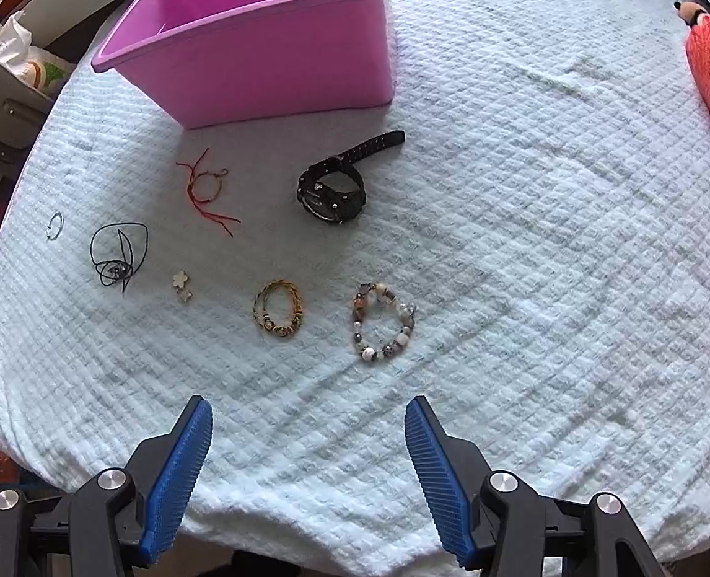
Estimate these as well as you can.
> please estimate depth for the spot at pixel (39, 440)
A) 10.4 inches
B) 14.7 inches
B)
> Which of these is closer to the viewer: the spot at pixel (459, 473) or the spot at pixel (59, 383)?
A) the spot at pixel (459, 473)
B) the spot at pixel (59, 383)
A)
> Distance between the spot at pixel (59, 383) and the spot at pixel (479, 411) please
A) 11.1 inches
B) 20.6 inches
B)
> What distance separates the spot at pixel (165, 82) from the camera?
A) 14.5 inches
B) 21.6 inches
A)
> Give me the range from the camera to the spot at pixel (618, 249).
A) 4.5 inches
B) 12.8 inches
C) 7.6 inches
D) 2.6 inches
B)
